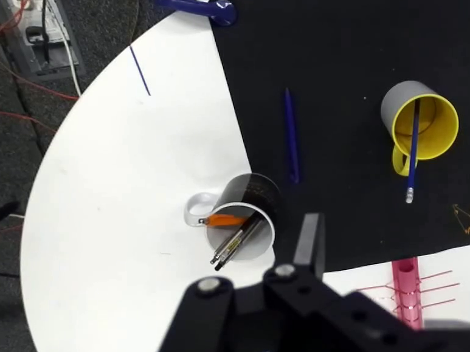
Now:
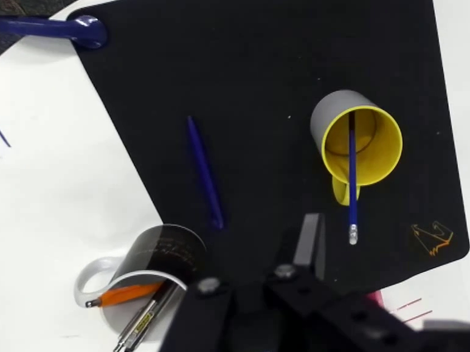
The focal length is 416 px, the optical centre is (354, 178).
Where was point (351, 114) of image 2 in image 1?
[417, 101]
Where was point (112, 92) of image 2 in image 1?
[231, 61]
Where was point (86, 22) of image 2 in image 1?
[222, 4]
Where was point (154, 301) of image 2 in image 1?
[241, 231]
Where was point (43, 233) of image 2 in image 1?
[161, 167]
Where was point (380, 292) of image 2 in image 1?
[417, 259]
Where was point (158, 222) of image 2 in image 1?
[248, 171]
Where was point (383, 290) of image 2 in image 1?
[420, 258]
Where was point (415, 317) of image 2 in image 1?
[444, 286]
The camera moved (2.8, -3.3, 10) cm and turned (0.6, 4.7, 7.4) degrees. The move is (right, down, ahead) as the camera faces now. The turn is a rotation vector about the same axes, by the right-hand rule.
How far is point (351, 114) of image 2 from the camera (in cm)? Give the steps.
Same point in image 1: (417, 101)
Lens distortion: small
Without the rotation = (417, 101) rotated by (-0.6, -4.7, -7.4) degrees = (372, 101)
Disparity in x = 372 - 351 = 21 px
Pixels from centre = 372 - 354 = 18 px
Depth = (focal length × move right - pixels from centre × move ahead) / disparity = (416 × 2.8 - 18 × 10) / 21 = (1164.8 - 180) / 21 = 984.8 / 21 = 46.9 cm
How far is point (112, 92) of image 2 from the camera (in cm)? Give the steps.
Same point in image 1: (231, 61)
Lens distortion: small
Without the rotation = (231, 61) rotated by (-0.6, -4.7, -7.4) degrees = (179, 82)
Disparity in x = 179 - 112 = 67 px
Pixels from centre = 179 - 354 = -175 px
Depth = (focal length × move right - pixels from centre × move ahead) / disparity = (416 × 2.8 - (-175) × 10) / 67 = (1164.8 - (-1750)) / 67 = 2914.8 / 67 = 43.5 cm
